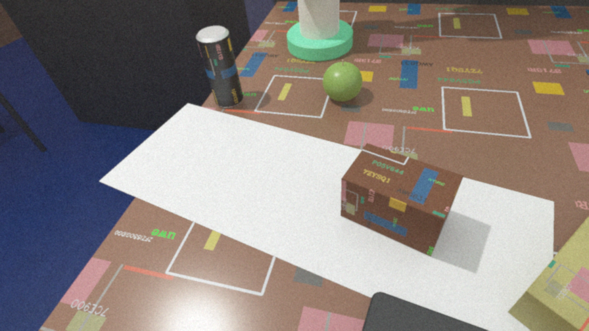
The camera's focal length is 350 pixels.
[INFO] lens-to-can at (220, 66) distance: 575 mm
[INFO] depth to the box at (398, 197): 371 mm
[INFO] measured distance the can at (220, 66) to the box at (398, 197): 368 mm
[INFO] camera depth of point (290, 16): 899 mm
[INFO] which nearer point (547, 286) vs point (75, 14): point (547, 286)
